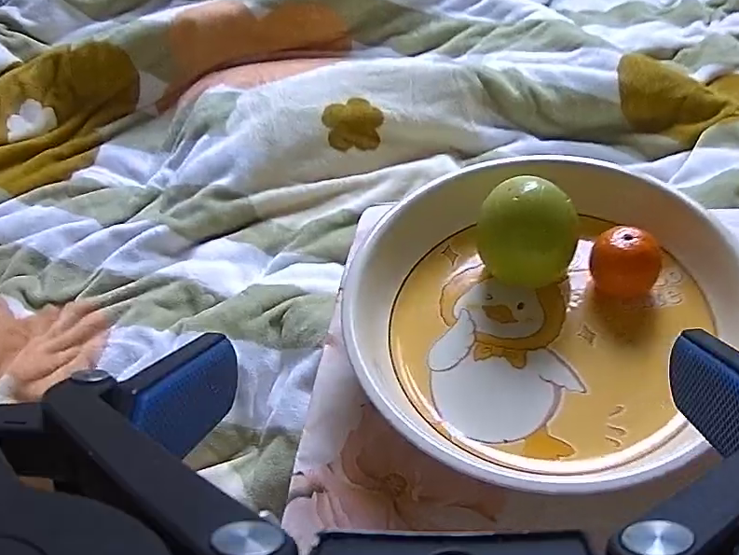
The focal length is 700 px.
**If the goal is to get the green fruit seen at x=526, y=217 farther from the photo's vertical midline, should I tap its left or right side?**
left

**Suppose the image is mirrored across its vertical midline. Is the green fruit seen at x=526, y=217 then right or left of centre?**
left

